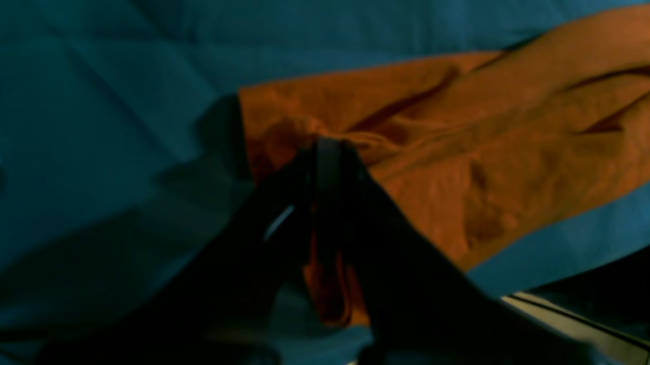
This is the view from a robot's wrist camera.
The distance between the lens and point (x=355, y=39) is 16 centimeters.
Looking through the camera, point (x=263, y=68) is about 14 centimeters away.
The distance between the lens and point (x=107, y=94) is 13 centimeters.
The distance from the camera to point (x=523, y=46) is 18 centimeters.
